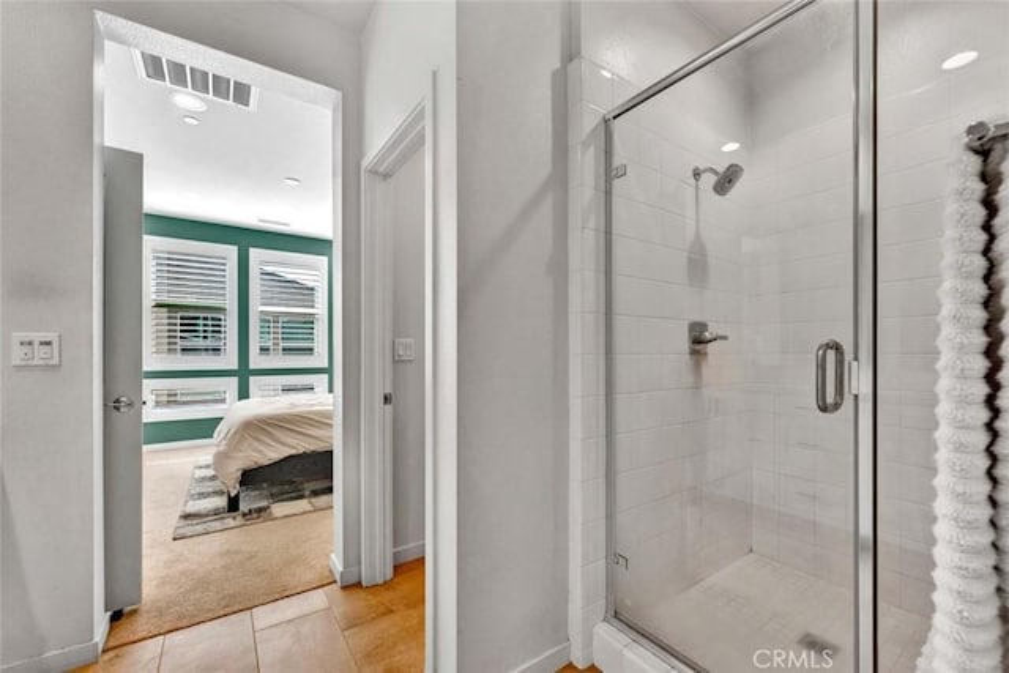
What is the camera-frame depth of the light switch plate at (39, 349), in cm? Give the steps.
Opposite edges: (11, 349), (60, 349)
Physical span across the view ≈ 16.9 cm
Span in pixels = 60 − 11 = 49 px
Focal length ≈ 430 px
Distance = focal length × physical span ÷ span in pixels = 430 × 16.9 ÷ 49 = 148.3 cm
